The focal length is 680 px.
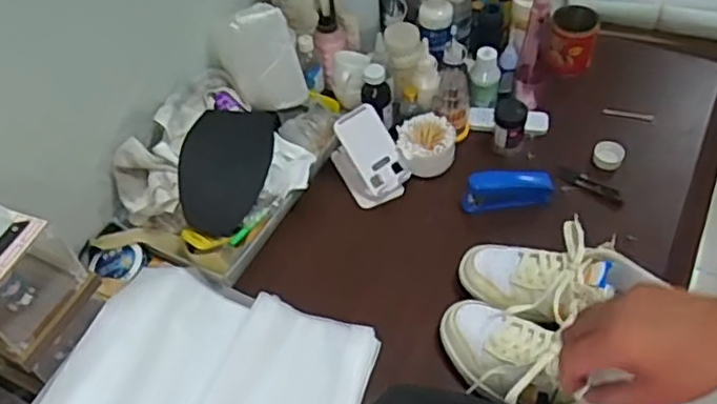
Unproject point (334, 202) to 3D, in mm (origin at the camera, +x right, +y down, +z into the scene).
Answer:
(-35, 1, 997)

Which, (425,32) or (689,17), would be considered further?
(689,17)

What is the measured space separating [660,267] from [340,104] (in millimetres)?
545

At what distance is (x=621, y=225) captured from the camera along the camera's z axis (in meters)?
0.98

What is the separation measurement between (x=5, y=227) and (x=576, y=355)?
0.54m

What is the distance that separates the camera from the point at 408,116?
1.04 m

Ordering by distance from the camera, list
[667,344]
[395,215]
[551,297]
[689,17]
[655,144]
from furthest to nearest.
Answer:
[689,17], [655,144], [395,215], [551,297], [667,344]

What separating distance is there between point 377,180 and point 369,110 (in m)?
0.10

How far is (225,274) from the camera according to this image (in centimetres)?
88.3

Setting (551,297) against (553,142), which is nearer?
(551,297)

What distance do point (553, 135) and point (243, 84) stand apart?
0.48 m

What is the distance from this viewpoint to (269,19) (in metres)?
0.97

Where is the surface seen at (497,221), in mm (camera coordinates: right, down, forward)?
(201, 28, 980)

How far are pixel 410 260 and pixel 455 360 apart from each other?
197 millimetres

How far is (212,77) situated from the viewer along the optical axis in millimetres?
1000

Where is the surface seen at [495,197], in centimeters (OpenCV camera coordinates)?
(19.1, -0.7, 94.9)

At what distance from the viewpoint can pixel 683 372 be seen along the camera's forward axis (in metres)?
0.48

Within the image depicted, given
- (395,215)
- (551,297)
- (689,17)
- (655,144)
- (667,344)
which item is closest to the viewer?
(667,344)

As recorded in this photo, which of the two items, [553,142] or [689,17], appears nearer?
[553,142]

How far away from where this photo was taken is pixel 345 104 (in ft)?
3.62

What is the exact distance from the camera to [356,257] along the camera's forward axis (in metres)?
0.95

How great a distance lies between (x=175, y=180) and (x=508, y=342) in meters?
0.47

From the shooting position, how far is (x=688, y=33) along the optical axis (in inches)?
50.08
